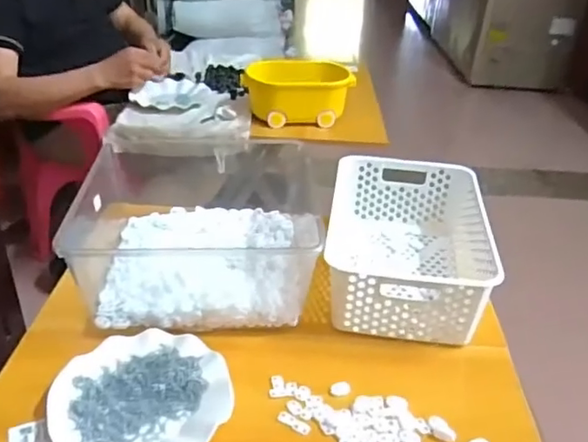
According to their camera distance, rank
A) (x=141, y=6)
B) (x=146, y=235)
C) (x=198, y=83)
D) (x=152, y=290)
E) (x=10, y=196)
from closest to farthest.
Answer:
1. (x=152, y=290)
2. (x=146, y=235)
3. (x=198, y=83)
4. (x=10, y=196)
5. (x=141, y=6)

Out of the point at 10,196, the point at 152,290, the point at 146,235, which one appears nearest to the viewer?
the point at 152,290

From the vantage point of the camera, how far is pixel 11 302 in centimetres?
118.0

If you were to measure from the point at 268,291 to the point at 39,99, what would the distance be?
0.845m

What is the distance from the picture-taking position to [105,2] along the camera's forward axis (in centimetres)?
151.5

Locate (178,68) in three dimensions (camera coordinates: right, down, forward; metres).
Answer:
(-0.321, -0.425, 1.615)

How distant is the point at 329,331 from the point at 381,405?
145 millimetres

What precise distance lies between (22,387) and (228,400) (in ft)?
0.772

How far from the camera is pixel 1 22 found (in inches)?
51.43

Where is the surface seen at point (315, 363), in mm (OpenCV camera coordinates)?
(27, 183, 747)

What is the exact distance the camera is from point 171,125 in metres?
1.244

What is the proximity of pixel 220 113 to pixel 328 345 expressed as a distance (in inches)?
27.90

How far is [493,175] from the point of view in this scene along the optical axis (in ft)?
7.601

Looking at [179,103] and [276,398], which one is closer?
[276,398]

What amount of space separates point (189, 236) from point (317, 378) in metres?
0.297

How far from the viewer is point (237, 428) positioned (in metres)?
0.611

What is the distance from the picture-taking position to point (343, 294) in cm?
69.3

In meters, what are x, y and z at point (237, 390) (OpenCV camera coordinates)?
(-0.064, 0.189, 0.649)

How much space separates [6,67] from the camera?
127.4cm

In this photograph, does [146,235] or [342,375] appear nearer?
[342,375]

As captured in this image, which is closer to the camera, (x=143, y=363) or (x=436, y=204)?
(x=143, y=363)

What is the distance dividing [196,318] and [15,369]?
21.1 cm

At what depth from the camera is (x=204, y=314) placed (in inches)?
27.42
